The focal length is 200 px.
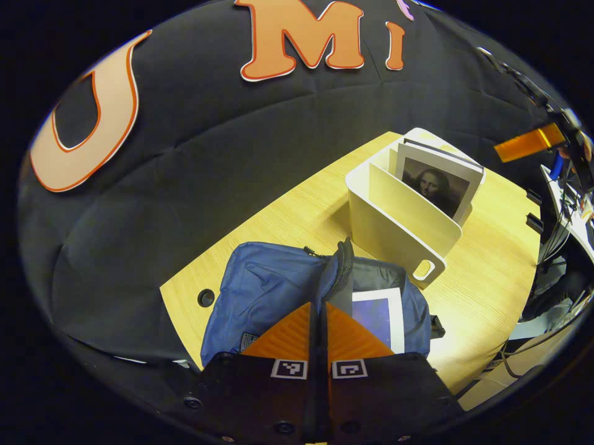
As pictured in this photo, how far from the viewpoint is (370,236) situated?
38.5cm

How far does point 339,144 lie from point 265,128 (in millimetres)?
306

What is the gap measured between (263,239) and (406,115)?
3.089 feet

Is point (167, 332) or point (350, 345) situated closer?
point (350, 345)

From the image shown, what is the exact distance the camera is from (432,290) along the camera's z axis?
32.2 centimetres

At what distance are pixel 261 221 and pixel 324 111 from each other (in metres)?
0.387

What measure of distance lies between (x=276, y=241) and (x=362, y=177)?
275 millimetres

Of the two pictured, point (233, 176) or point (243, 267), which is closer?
point (243, 267)

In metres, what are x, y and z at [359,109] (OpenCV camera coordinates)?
(0.193, -0.422, 0.522)

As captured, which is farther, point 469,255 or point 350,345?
point 469,255

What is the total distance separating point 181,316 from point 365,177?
0.588 meters

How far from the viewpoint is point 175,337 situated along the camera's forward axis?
424 millimetres

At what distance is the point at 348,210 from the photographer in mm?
523

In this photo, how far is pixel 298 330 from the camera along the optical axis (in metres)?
0.100

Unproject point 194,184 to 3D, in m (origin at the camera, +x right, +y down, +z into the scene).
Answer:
(-0.214, -0.090, 0.367)

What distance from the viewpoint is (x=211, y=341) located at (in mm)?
268

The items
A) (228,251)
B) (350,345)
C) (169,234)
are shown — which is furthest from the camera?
(228,251)

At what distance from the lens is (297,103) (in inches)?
14.89

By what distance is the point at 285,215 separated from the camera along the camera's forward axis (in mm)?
548

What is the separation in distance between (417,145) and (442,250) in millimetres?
252

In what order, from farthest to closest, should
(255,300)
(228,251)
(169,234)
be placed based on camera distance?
1. (228,251)
2. (169,234)
3. (255,300)

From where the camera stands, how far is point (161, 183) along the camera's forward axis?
0.310 meters

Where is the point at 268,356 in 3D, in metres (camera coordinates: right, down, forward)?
(-0.015, 0.072, 0.073)
